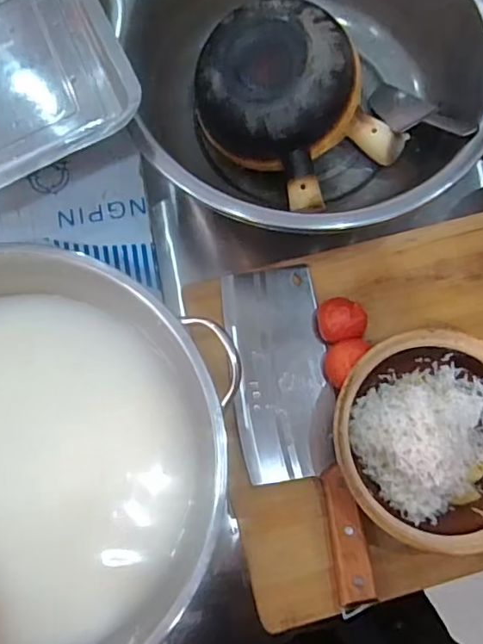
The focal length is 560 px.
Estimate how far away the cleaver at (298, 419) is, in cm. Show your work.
Edges: (269, 268), (343, 614)
Real span ≈ 31.7 cm
Apparent span = √((343 - 269)² + (614 - 268)²) = 354 px
Distance = focal length × real span / apparent span = 560 × 31.7 / 354 = 50.1 cm
